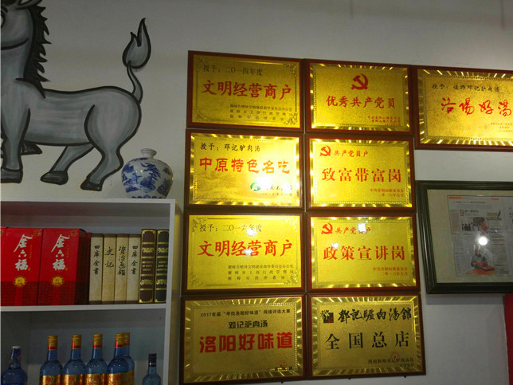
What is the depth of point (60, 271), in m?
1.750
